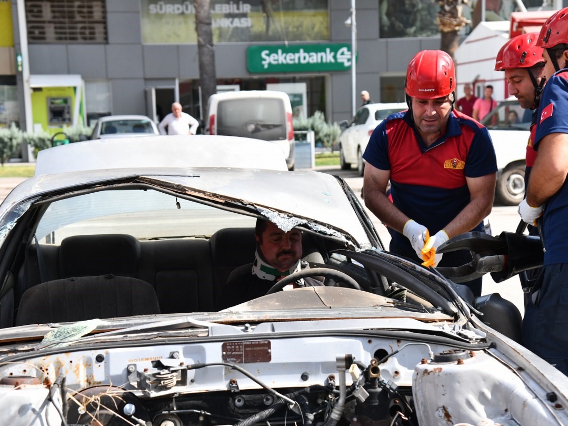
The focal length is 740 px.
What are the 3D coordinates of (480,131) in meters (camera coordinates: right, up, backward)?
(1.12, 0.46, -4.18)

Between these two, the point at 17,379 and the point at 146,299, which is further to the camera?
the point at 146,299

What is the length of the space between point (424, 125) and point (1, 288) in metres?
2.38

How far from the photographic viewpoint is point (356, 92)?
2840cm

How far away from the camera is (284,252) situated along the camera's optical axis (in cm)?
390

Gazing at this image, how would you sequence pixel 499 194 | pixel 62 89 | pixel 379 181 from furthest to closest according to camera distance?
pixel 62 89 > pixel 499 194 > pixel 379 181

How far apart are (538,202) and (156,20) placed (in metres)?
25.6

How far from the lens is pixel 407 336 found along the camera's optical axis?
2633 millimetres

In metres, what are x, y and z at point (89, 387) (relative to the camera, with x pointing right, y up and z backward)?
(-0.67, -0.60, -2.52)

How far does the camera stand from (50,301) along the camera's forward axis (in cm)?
352

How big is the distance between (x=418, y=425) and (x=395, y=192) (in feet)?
6.81

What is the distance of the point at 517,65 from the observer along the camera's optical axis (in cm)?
404

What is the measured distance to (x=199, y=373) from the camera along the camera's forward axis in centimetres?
257

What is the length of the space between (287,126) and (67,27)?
13387mm

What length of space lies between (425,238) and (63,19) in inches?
991

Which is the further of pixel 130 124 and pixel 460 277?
pixel 130 124

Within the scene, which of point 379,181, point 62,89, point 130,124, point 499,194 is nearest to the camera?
point 379,181

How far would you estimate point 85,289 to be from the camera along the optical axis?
361cm

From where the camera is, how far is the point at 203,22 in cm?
2010

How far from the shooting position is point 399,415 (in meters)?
2.59

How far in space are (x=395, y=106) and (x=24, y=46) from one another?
15.0 meters

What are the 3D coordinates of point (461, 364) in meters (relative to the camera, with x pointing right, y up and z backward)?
(0.59, -0.50, -2.44)
